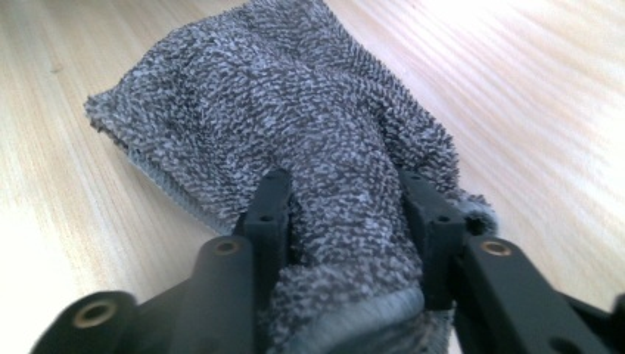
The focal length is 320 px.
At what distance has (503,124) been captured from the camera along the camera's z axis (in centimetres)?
13.2

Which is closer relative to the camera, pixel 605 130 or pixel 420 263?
pixel 420 263

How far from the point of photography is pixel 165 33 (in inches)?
6.23

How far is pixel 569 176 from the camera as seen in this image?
12.2 centimetres

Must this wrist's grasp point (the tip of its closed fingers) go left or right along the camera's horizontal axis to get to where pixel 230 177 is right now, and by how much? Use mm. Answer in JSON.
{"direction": "left", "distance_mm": 32}

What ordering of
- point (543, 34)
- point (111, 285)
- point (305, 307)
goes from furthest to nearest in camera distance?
point (543, 34)
point (111, 285)
point (305, 307)

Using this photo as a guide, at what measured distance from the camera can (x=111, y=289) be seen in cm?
10.7

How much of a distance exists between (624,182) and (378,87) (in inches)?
4.07

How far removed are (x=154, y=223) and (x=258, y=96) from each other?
6.2 centimetres

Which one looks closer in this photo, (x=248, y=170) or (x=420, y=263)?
(x=420, y=263)

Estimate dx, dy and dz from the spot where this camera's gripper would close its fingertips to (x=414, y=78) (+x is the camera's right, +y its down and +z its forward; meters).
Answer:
(0.037, -0.050, 0.031)

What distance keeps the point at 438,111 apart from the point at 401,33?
0.048 m

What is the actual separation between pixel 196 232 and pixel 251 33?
0.073 m

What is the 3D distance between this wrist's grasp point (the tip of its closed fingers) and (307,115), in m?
0.033

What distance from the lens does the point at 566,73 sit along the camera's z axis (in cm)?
14.3

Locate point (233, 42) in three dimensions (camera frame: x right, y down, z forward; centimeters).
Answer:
(-2.6, -4.4, 10.4)

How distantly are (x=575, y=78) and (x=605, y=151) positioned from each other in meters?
0.037

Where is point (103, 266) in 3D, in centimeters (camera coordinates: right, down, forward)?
(-7.2, 3.1, 11.0)

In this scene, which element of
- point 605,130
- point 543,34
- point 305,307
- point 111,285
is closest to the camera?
point 305,307

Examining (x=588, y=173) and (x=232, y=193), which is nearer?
(x=232, y=193)

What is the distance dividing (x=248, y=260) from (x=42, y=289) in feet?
0.307

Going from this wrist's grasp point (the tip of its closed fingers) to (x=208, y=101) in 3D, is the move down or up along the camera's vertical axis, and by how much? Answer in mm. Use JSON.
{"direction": "up", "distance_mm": 30}

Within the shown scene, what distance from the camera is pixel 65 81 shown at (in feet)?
0.481

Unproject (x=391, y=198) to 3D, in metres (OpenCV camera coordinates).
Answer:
(0.020, 0.006, 0.081)

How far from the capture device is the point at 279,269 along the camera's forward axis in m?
0.068

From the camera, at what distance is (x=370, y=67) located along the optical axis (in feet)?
0.358

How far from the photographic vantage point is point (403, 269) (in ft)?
0.227
